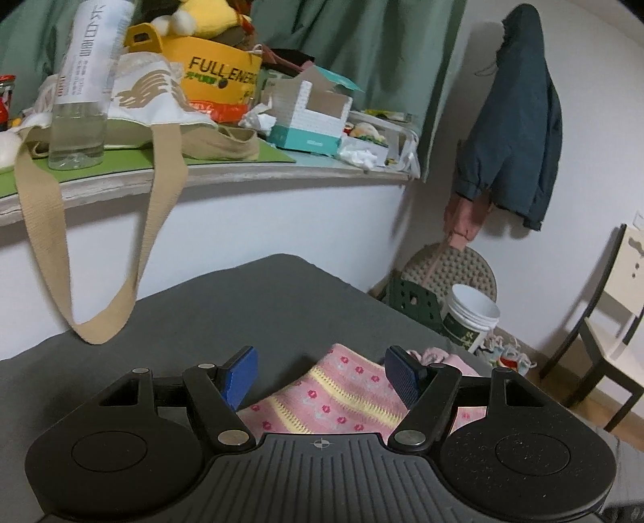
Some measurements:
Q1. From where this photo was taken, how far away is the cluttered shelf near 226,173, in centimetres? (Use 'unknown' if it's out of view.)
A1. 32.8 centimetres

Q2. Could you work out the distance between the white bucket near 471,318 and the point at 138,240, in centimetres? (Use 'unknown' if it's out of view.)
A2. 109.8 centimetres

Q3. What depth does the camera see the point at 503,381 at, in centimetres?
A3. 8.1 centimetres

